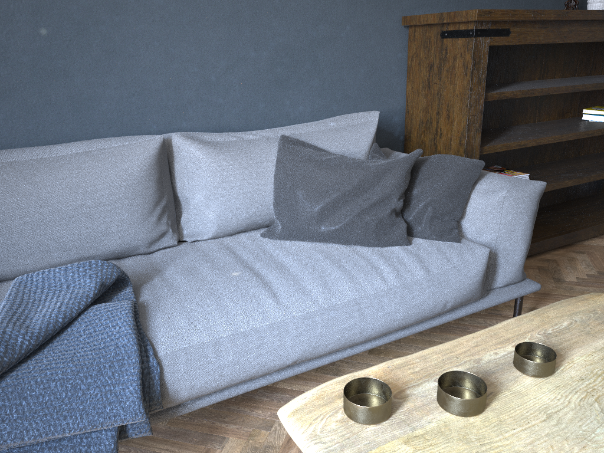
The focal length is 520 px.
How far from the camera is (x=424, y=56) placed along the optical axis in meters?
2.34

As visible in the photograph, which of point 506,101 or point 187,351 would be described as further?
point 506,101

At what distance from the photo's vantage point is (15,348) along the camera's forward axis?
1144 mm

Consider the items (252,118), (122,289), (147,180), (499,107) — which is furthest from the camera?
(499,107)

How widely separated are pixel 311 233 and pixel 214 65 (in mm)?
813

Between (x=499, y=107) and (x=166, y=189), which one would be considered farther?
(x=499, y=107)

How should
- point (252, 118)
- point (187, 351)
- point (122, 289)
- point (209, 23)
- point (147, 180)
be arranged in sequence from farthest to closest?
point (252, 118) → point (209, 23) → point (147, 180) → point (122, 289) → point (187, 351)

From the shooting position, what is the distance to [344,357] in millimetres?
1520

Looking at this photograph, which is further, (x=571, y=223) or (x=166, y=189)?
(x=571, y=223)

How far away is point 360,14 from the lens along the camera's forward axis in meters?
2.28

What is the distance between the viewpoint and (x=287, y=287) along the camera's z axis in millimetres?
1511

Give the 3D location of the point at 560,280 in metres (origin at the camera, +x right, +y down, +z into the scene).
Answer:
(1.20, 0.21, 2.43)

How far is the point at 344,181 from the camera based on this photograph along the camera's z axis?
172 cm

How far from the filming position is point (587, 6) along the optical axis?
268 centimetres

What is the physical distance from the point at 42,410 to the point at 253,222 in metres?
0.96

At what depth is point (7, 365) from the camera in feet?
3.68

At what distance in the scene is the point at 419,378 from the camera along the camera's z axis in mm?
845

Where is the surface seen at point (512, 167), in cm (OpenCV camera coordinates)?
(119, -38, 296)

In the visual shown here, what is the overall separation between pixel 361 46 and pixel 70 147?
1333mm

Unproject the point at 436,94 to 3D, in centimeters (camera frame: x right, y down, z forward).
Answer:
(59, -62, 232)

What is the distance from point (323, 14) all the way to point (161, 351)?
1.58 m

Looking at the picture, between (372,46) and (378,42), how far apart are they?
0.04 metres

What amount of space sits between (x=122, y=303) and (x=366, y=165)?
0.88 metres
